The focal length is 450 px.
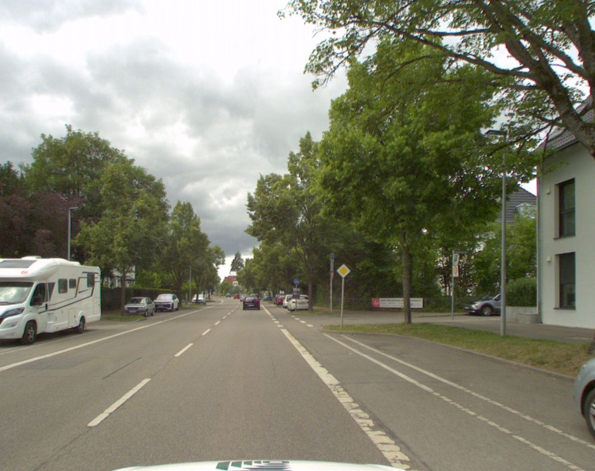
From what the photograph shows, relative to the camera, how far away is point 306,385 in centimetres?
734

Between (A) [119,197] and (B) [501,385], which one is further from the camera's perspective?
(A) [119,197]

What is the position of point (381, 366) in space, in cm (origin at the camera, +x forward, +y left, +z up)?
(918, -168, -266)

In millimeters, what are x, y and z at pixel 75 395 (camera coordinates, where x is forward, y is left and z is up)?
(6258, 3407, -2398)

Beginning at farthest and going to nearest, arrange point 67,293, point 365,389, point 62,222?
point 62,222 > point 67,293 > point 365,389

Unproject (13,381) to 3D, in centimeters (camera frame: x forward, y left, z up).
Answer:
(732, 517, -258)

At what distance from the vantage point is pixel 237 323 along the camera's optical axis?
23242mm

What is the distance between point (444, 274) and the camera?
35.6 metres

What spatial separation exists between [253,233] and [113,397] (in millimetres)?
27065

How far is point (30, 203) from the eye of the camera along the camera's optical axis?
1107 inches

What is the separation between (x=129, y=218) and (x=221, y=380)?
21.9 metres

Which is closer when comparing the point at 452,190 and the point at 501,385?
the point at 501,385

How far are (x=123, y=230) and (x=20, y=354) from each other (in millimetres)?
16369

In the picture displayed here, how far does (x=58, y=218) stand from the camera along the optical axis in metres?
28.4

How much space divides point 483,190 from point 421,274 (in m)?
20.5

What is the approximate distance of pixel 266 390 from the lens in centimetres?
675

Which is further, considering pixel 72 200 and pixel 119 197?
pixel 72 200

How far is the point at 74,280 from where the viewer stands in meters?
16.6

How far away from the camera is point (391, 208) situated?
18586mm

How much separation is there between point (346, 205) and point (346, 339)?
23.5 feet

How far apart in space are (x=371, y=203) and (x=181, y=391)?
13.6m

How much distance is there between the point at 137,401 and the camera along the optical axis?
19.8 feet

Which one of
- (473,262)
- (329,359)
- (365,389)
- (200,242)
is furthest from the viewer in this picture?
(200,242)
